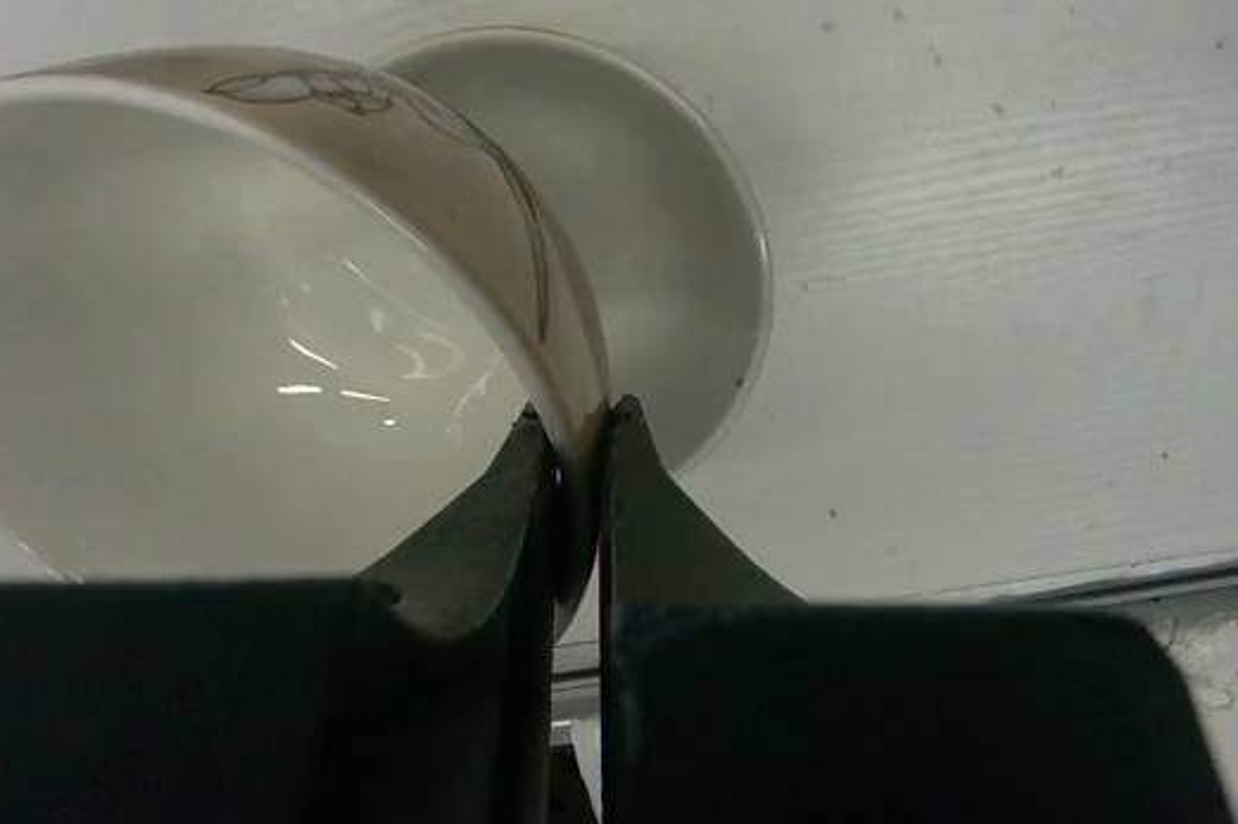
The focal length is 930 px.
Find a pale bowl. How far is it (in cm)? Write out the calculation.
Location: (678, 217)
Endpoints: (502, 28), (749, 380)
Size in the image = √((749 - 502)² + (380 - 28)²) = 430 px
Physical size ≈ 12.0 cm
Distance = focal length · physical size / size in the image = 930 · 12.0 / 430 = 26.0 cm
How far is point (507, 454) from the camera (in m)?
0.122
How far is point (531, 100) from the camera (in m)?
0.252
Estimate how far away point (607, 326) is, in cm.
26.9
